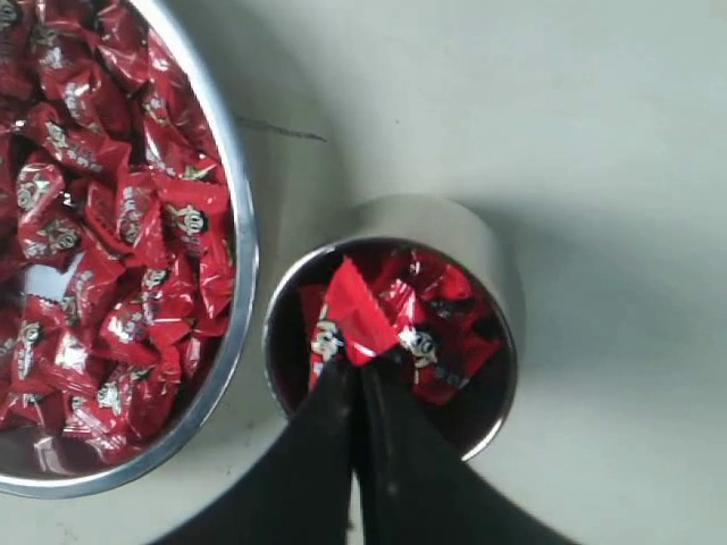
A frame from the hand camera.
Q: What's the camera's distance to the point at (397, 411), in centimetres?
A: 9.2
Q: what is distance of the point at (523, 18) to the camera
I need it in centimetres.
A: 18.6
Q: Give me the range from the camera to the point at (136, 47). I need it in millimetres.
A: 207
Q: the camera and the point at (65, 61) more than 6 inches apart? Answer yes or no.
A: Yes.
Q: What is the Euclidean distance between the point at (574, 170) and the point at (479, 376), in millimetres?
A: 83
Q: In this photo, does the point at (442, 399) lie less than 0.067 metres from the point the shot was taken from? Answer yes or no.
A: No.
